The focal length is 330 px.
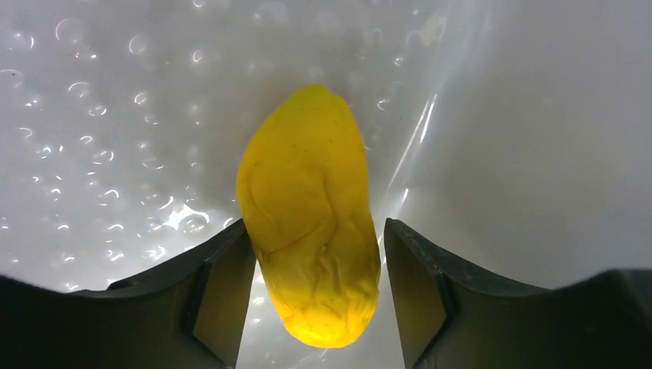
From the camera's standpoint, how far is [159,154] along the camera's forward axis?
0.415ft

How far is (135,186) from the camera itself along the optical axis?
13.1 centimetres

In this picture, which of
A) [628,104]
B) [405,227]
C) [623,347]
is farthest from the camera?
[405,227]

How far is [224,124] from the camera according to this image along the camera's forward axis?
12.7 centimetres

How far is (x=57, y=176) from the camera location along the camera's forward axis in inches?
4.75

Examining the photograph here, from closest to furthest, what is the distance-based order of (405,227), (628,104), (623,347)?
(623,347)
(628,104)
(405,227)

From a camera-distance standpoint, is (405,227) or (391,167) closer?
(405,227)

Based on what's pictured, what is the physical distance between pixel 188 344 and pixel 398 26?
4.84 inches

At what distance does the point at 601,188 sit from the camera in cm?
10.3

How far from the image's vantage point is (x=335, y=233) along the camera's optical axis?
11.7 cm

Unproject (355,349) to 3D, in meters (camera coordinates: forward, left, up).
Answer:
(0.218, -0.020, -0.108)

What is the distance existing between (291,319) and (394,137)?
0.292ft

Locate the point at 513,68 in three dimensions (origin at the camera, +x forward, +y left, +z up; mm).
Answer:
(124, -70, 44)

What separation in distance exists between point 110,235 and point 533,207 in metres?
0.169

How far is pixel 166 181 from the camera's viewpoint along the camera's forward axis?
0.437 ft

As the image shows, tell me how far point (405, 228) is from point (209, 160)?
0.270 ft

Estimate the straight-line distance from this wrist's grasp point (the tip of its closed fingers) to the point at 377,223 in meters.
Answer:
0.041

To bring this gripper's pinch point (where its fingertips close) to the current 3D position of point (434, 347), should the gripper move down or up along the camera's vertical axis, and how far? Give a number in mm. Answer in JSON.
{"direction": "down", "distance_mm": 24}

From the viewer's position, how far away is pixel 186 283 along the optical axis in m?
0.077

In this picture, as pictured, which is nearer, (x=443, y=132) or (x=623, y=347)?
(x=623, y=347)

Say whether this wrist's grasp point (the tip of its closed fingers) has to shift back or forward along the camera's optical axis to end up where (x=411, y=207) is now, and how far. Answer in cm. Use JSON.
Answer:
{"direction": "forward", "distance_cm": 2.0}

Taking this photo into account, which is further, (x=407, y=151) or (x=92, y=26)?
(x=407, y=151)

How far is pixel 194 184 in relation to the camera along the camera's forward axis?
0.450ft

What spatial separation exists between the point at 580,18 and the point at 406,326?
0.372ft

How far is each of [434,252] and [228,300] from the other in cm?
6.8

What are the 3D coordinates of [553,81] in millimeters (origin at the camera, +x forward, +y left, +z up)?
(113, -79, 36)

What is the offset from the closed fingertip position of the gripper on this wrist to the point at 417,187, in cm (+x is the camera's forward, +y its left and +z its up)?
(1.5, -4.8, 1.7)
